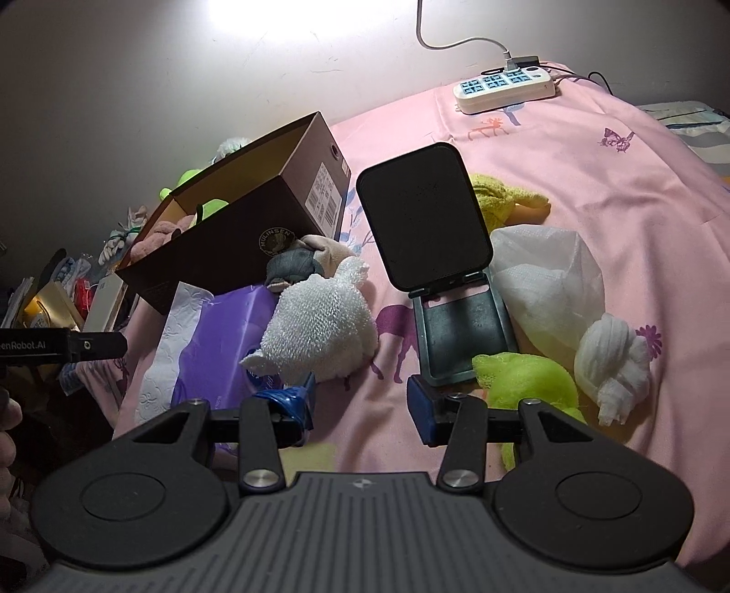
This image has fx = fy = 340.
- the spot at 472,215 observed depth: 0.201 m
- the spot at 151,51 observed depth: 0.522 m
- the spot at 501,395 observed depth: 0.161 m
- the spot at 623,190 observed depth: 0.251 m
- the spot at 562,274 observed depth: 0.169 m
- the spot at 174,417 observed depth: 0.075 m
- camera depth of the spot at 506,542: 0.039 m
